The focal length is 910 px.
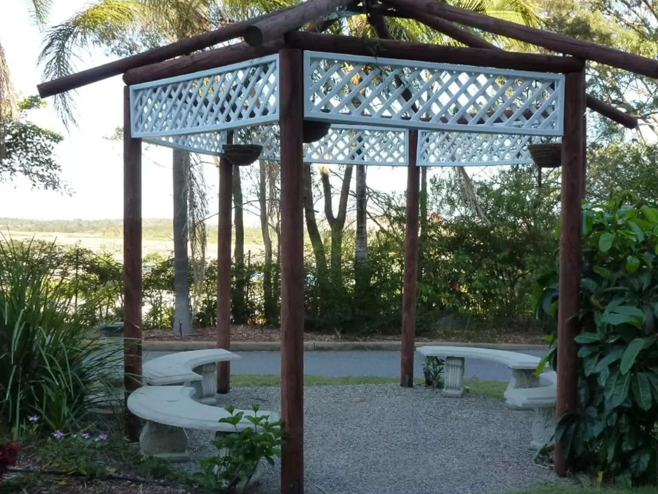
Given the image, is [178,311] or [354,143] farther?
[178,311]

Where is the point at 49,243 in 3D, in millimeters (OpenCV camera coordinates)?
(-1939, -20, 6466)

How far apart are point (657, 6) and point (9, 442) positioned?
21895mm

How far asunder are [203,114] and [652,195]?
35.7 feet

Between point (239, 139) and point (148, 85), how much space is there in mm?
2692

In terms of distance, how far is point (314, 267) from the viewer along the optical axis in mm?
14343

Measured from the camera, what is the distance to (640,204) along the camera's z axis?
842 cm

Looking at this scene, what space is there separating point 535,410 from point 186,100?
3032mm

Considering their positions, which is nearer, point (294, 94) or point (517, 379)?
point (294, 94)

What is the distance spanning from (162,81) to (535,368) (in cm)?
377

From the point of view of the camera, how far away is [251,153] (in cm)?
720

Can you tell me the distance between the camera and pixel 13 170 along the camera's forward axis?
19.3 m

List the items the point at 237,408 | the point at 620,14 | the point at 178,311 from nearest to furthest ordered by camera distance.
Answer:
1. the point at 237,408
2. the point at 178,311
3. the point at 620,14

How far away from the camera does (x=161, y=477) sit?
496 centimetres

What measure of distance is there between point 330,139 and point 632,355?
4.13 meters

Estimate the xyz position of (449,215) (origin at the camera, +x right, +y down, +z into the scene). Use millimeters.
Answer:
(1889, -500, 14237)

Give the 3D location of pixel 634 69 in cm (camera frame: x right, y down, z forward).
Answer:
(157, -91, 463)

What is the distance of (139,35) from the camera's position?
14.5m

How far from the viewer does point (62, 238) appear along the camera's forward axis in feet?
29.2

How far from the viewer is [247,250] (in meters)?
16.6

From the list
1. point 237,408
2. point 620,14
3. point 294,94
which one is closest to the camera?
point 294,94

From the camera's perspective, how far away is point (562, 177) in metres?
5.15

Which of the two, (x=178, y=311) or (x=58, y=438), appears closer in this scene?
(x=58, y=438)
